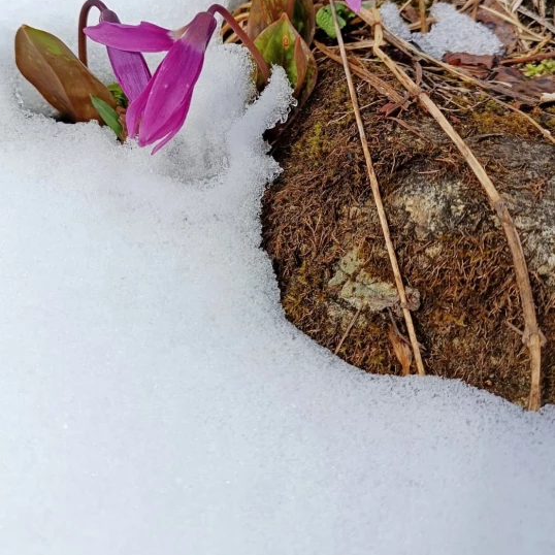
<question>Distance between the flower petal seen at (175, 79) and the purple flower seen at (166, 80) please
Give it in metres.</question>
<answer>0.003 m</answer>
<question>Please determine how far apart the dried stem seen at (498, 206) and the green leafy plant seen at (283, 26) are. Give it in metres.</question>
<answer>0.100 m</answer>
<question>how long is the flower petal seen at (175, 79) actually, not in the image
Give it in metres.</question>
<answer>0.048 m</answer>
<question>Width across the dried stem seen at (498, 206), please. Give it in metres.</question>
<answer>0.004 m</answer>
<question>What's the depth to the purple flower seen at (166, 80)? Give it in metres.</question>
<answer>0.336 m</answer>
<question>What's the grasp width for the flower petal seen at (175, 79)? Give it in metres.</question>
<answer>0.013 m</answer>
<question>distance camera the flower petal seen at (175, 79)
Give it in metres.</question>
<answer>0.337 m</answer>
<question>Estimate depth: the mossy rock seen at (421, 233). Give it in metres.</question>
<answer>0.346 m</answer>
